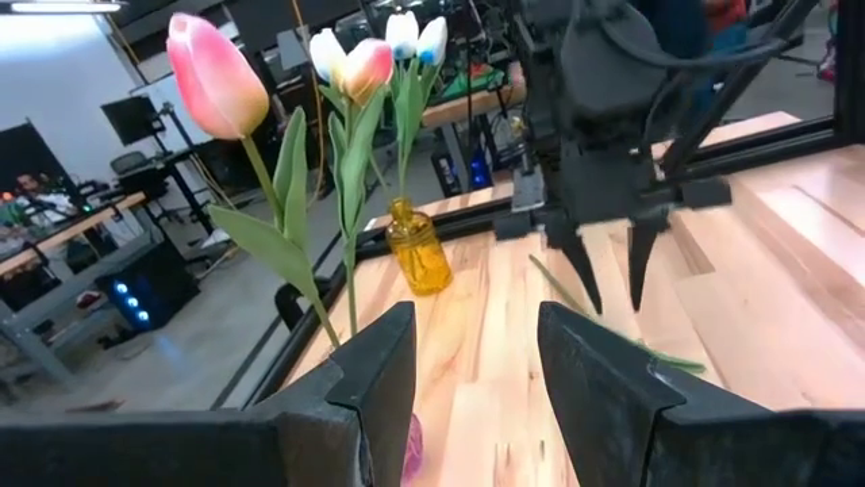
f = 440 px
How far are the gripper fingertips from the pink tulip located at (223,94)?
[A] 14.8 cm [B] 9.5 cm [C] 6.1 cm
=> A
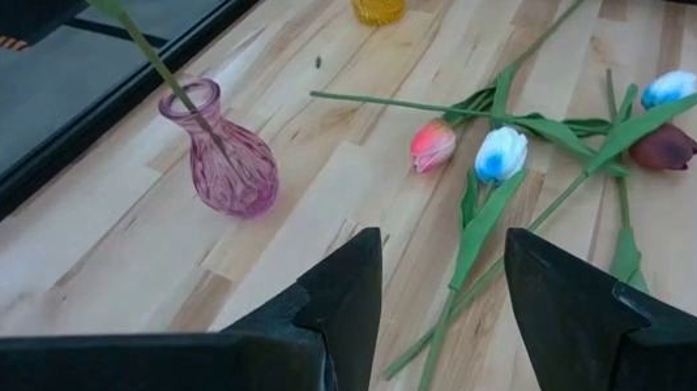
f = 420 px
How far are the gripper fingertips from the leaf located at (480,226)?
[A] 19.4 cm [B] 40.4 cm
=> A
